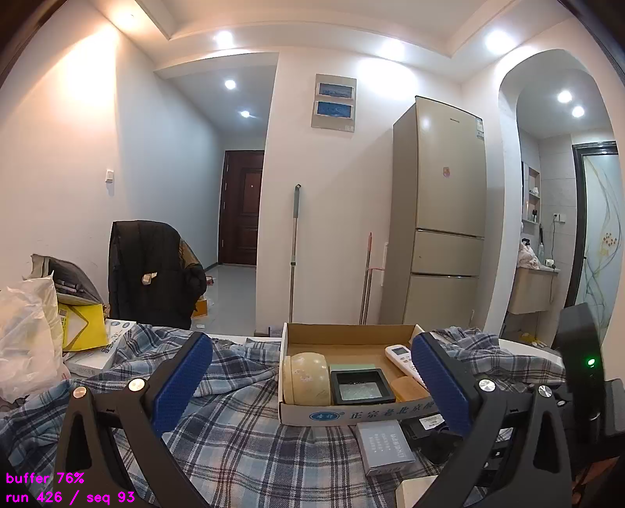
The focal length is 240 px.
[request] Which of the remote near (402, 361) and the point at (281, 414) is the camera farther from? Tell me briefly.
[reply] It would be the remote near (402, 361).
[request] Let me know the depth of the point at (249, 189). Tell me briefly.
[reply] Close to 4.14 m.
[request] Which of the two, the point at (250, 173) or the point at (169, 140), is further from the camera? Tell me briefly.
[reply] My answer is the point at (250, 173).
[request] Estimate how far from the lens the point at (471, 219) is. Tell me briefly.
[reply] Depth: 1.21 m.
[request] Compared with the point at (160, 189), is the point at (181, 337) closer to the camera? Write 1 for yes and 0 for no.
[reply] 1
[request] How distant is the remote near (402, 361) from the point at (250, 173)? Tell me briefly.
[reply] The distance is about 4.37 m.
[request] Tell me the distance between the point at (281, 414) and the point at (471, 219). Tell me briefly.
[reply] Estimated: 1.48 m.
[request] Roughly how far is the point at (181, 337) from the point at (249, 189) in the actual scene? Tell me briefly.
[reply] Around 4.17 m.
